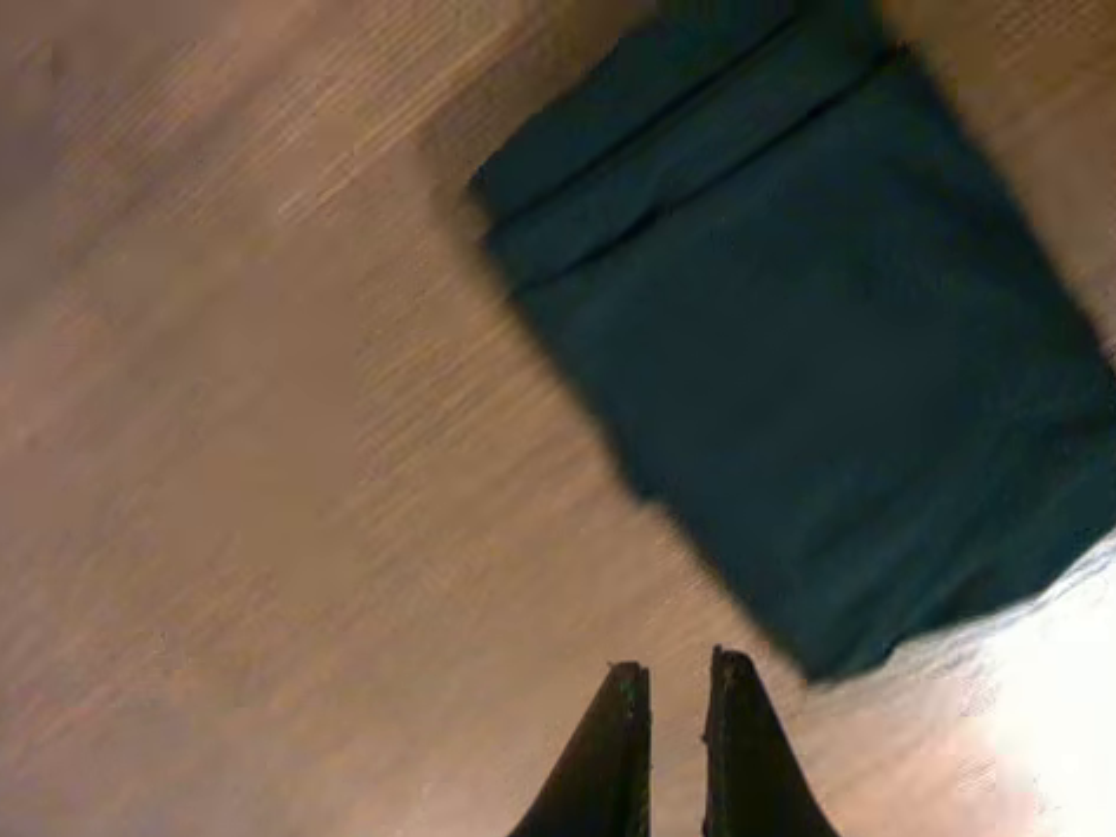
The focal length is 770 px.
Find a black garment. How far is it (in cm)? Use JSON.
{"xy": [815, 333], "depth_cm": 25.6}
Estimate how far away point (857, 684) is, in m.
0.286
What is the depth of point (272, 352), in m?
0.282
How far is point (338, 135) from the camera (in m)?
0.275
